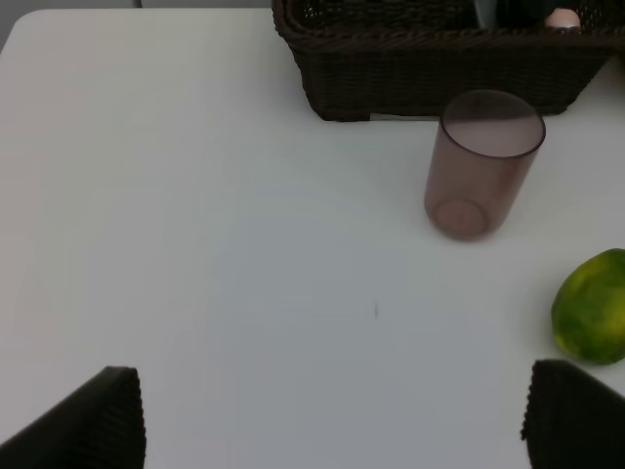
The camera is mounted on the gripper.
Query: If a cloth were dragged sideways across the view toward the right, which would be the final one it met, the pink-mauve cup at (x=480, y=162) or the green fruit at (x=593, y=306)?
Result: the green fruit
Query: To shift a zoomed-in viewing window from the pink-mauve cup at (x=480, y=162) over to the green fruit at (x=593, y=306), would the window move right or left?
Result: right
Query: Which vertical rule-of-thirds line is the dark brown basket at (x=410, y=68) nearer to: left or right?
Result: right
